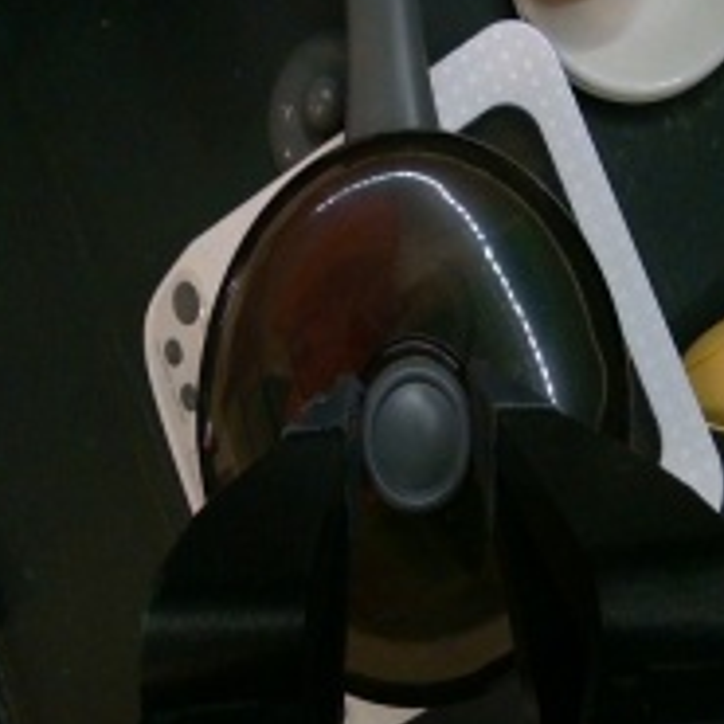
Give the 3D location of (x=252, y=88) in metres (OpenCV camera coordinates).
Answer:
(-0.049, -0.093, 0.275)

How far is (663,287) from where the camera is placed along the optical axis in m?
0.239

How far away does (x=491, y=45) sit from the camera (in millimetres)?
216

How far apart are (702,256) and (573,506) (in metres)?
0.192

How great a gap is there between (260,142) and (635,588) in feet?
0.775

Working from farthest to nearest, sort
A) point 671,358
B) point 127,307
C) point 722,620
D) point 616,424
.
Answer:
point 127,307
point 671,358
point 616,424
point 722,620

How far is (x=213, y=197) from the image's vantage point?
277 mm

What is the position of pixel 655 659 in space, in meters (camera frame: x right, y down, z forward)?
(0.034, 0.026, 0.071)

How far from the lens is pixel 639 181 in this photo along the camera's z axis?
0.242 m

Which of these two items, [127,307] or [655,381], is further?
[127,307]

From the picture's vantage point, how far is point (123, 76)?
0.938 feet

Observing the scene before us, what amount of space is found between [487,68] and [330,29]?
0.283ft

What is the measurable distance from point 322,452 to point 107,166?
228 mm

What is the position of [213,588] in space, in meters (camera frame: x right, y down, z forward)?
(-0.018, 0.020, 0.075)

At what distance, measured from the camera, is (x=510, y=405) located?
117mm

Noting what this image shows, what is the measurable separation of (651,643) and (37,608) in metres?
0.287

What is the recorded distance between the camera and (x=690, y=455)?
0.645ft

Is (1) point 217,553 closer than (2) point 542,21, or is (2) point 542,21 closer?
(1) point 217,553

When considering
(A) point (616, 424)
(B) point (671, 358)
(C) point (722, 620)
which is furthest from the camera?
(B) point (671, 358)

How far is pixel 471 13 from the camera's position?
0.843 feet

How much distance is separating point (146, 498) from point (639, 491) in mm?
238

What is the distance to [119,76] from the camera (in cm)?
28.6

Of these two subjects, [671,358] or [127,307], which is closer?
[671,358]
